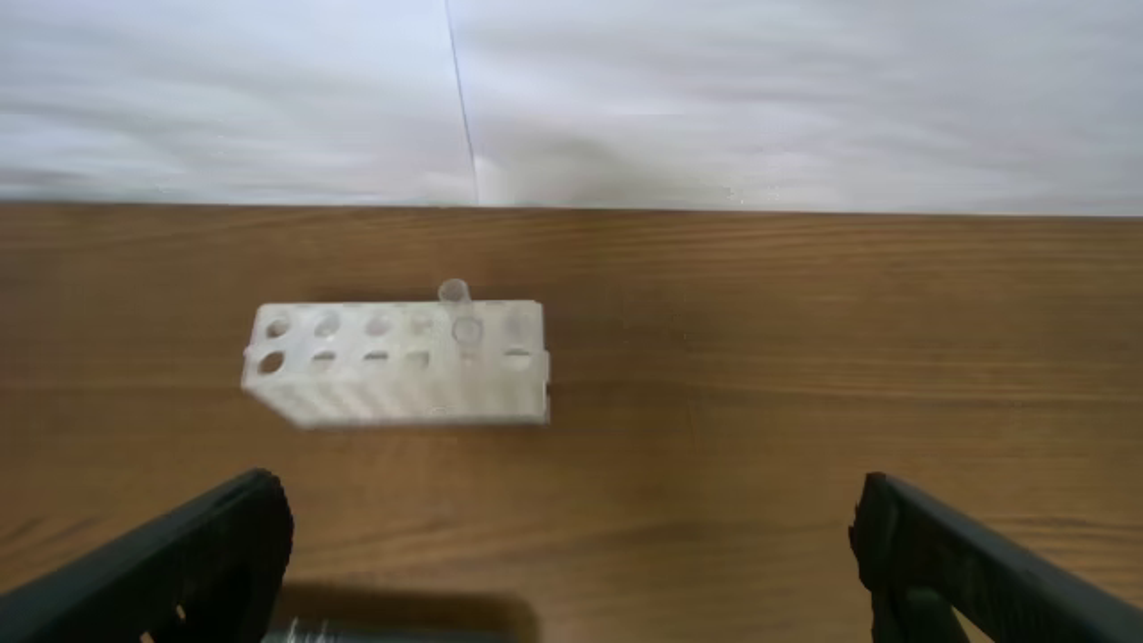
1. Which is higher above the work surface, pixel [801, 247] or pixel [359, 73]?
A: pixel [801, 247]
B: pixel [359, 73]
B: pixel [359, 73]
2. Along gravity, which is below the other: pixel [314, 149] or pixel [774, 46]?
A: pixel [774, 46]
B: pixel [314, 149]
B: pixel [314, 149]
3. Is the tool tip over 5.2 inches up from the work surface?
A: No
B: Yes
B: Yes
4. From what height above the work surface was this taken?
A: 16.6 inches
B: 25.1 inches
A: 16.6 inches
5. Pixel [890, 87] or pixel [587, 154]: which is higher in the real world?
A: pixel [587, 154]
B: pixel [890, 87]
B: pixel [890, 87]
